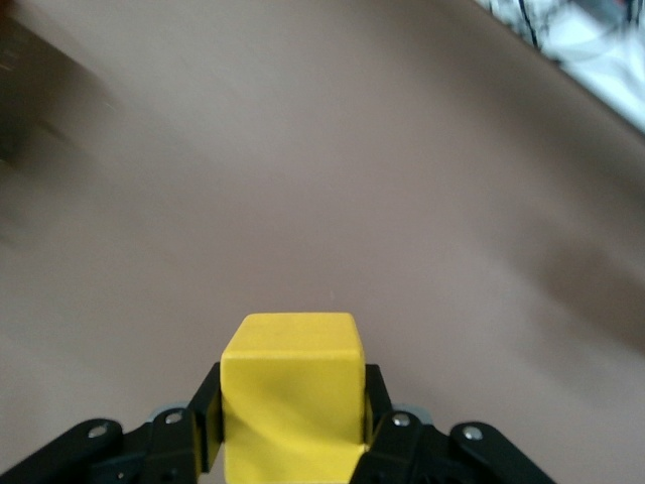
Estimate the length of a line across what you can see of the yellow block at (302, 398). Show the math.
Physical size ≈ 4.9 cm
Opposite edges: (222, 398), (367, 398)
Size in the image = 367 − 222 = 145 px
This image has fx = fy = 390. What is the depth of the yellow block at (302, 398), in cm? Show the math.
Depth = focal length × physical size / size in the image = 390 × 4.9 / 145 = 13.2 cm
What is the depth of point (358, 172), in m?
0.562
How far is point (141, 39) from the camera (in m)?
0.534
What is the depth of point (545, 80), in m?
0.562
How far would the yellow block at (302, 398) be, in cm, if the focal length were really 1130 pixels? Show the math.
Depth = focal length × physical size / size in the image = 1130 × 4.9 / 145 = 38.2 cm
